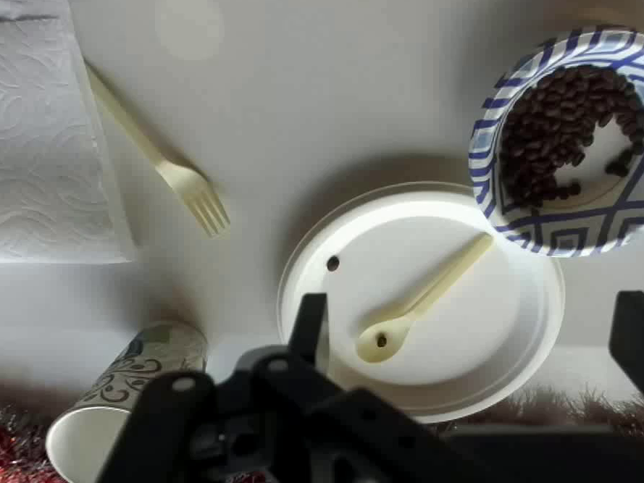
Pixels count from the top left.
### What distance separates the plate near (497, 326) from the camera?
426 millimetres

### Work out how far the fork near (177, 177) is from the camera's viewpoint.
385 millimetres

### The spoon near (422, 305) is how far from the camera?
419 millimetres

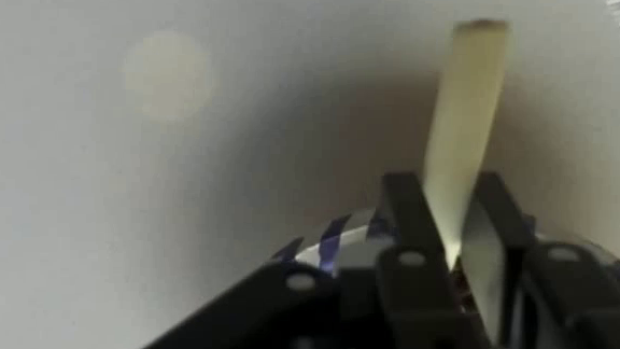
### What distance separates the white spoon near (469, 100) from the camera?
153 millimetres

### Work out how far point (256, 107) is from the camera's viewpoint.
251 millimetres

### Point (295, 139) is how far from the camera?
252 millimetres

